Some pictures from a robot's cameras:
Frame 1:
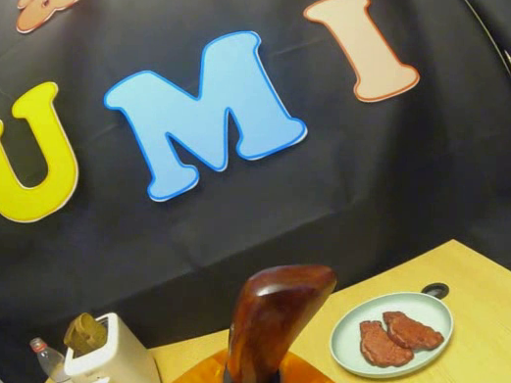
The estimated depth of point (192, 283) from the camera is 63 centimeters.
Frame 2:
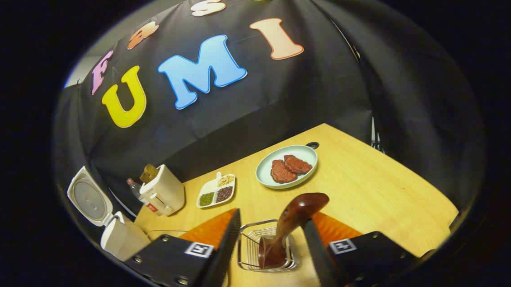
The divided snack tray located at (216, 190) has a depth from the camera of 49 centimeters.
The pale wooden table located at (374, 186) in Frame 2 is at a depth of 23 centimeters.
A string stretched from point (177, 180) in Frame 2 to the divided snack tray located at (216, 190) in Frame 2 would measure 26 centimeters.
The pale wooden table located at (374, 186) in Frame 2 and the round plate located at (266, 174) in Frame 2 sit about 32 centimeters from each other.
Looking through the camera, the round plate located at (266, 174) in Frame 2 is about 46 centimeters away.
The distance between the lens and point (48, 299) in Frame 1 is 62 centimeters.
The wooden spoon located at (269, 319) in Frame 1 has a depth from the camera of 8 centimeters.
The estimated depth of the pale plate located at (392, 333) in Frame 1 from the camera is 42 centimeters.
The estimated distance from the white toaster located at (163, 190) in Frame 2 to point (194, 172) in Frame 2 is 23 centimeters.
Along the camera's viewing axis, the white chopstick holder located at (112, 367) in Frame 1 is 41 centimeters out.
